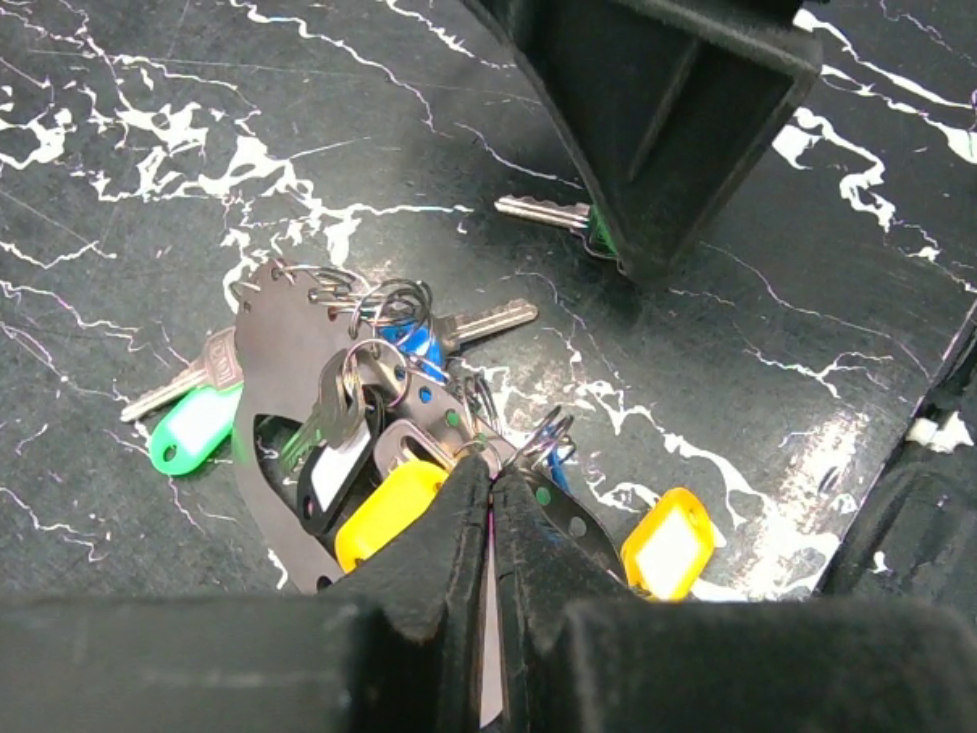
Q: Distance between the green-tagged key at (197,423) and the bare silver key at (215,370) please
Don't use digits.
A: two centimetres
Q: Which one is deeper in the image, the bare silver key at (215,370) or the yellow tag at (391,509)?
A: the bare silver key
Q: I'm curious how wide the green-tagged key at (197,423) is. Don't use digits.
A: two centimetres
